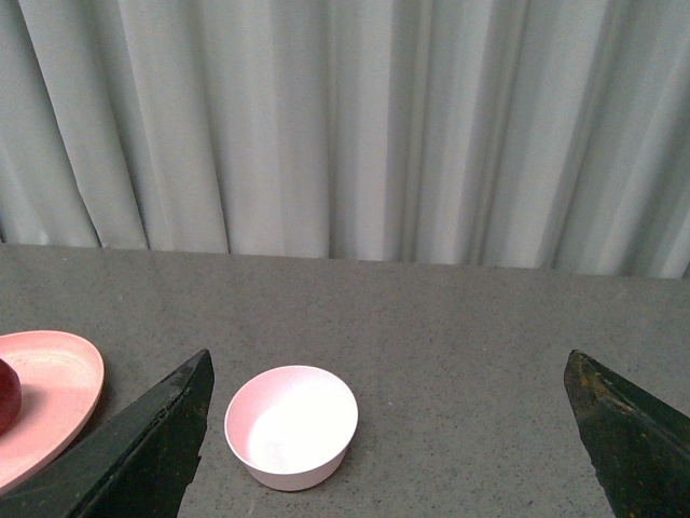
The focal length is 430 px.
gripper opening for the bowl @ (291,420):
0.117 metres.
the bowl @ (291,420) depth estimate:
0.445 metres.
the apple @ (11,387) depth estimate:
0.417 metres.
